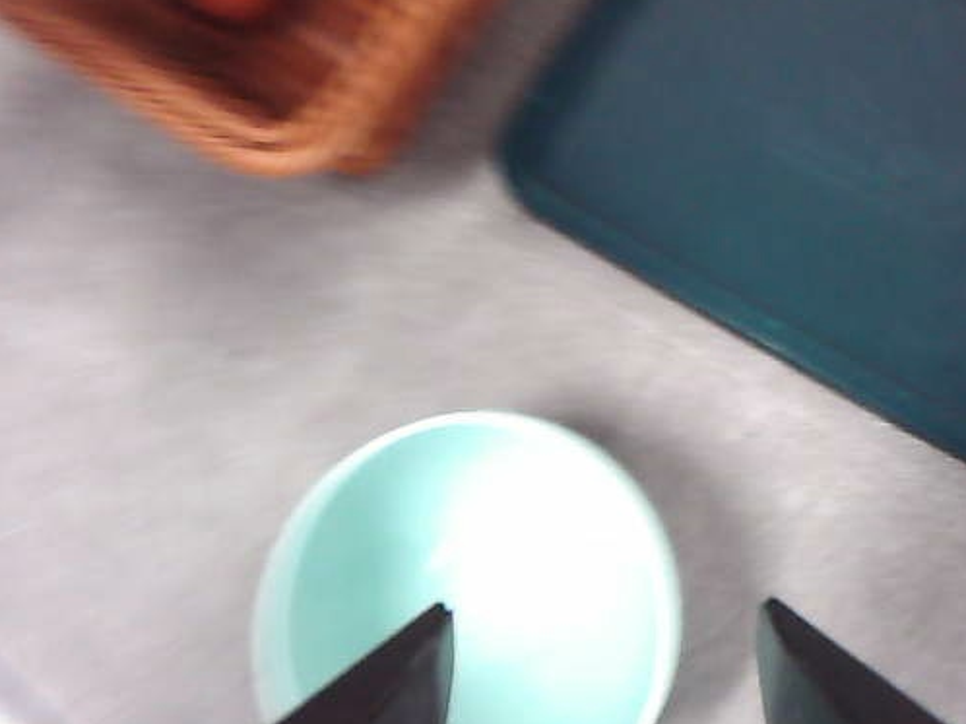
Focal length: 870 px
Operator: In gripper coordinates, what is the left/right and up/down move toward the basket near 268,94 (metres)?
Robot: Move 0.136 m left and 0.067 m up.
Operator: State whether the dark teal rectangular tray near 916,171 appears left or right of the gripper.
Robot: Going by the photo, right.
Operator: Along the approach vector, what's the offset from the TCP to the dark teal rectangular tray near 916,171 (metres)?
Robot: 0.214 m from the fingertips.
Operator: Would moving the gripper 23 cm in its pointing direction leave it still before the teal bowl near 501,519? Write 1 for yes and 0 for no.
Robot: 0
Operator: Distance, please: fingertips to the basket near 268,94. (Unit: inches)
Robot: Estimated at 12.5 in.
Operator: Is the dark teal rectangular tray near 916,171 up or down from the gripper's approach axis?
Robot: It's up in the gripper's frame.
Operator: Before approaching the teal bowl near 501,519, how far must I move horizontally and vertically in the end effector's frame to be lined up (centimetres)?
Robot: It's 3.6 cm left and 7.2 cm down.
